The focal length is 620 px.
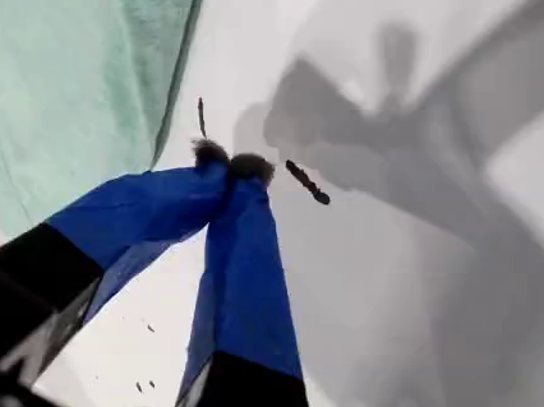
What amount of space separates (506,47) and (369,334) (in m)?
0.076

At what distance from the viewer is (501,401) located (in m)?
0.142

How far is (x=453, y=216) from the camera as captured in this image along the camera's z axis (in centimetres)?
13.6

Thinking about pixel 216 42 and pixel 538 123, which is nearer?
pixel 538 123

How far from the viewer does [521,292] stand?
0.131 m

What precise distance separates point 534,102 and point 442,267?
0.131 ft

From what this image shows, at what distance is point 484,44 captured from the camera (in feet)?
0.400

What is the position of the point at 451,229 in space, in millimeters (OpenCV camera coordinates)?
(38, 6, 137)

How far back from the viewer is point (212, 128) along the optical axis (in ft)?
0.575

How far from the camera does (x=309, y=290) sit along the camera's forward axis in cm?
17.0

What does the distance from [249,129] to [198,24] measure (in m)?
0.031

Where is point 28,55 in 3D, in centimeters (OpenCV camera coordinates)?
(-8.6, -5.2, 21.8)

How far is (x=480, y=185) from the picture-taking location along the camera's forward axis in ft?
0.428

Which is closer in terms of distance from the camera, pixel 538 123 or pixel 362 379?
pixel 538 123

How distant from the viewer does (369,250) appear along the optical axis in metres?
0.153

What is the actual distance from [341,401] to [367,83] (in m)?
0.088

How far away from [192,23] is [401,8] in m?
0.061

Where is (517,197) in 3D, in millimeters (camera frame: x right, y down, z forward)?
(47, -1, 126)

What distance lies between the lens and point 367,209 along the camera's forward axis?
0.150m
